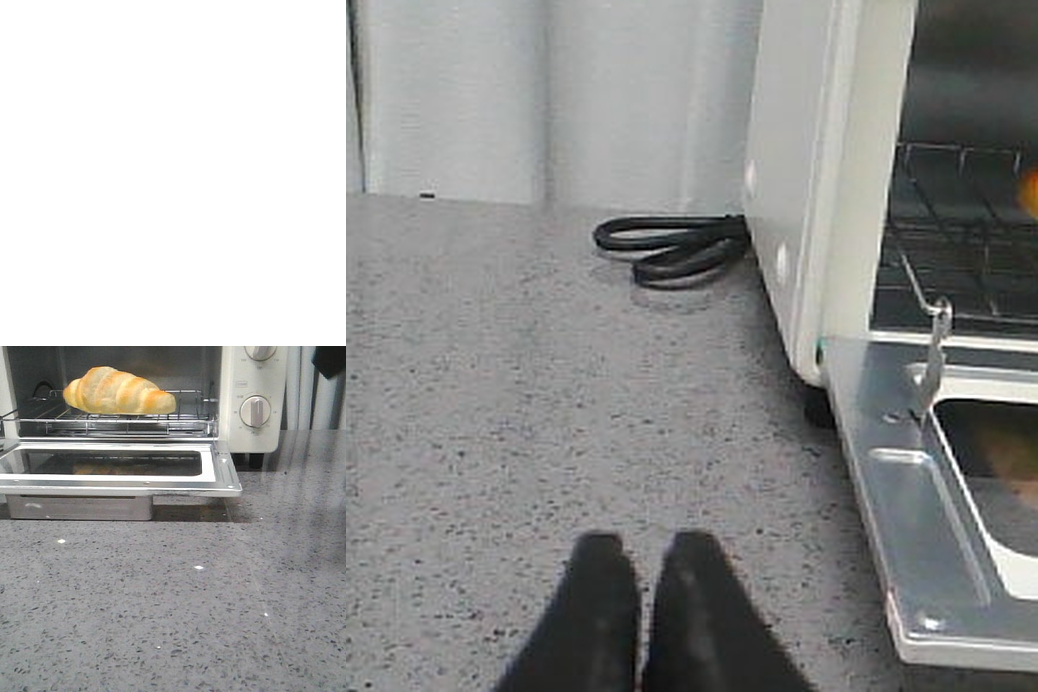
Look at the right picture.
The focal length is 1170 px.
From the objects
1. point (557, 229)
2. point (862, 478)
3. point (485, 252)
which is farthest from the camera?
point (557, 229)

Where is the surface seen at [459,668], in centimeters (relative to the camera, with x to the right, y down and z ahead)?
(-6.1, 8.4, 31.0)

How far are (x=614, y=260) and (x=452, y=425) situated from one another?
195 millimetres

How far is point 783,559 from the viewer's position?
36.8 cm

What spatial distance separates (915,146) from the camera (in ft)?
1.900

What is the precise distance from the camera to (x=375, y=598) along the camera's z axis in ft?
1.098

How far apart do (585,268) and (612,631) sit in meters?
0.505

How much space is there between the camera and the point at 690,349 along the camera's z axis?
509mm

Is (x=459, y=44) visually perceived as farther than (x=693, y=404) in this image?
Yes

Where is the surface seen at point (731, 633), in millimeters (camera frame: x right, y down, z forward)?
(3, 22, 92)

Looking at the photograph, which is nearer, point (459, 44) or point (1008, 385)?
point (1008, 385)

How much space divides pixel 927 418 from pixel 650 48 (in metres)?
0.348

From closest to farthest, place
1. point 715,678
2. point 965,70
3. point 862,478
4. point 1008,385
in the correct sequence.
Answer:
point 715,678 < point 862,478 < point 1008,385 < point 965,70

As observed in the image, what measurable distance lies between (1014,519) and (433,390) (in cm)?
21.8

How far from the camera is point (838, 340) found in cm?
42.2

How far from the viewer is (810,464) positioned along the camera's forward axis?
0.425 meters

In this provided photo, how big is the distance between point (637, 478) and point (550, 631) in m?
0.315

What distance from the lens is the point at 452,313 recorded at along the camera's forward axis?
0.524 meters

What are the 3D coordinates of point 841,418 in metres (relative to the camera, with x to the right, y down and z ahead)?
(0.047, 0.023, 0.371)

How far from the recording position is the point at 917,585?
0.297m

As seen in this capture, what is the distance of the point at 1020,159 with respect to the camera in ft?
1.923

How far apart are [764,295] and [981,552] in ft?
0.917

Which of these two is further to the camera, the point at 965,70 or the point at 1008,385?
the point at 965,70
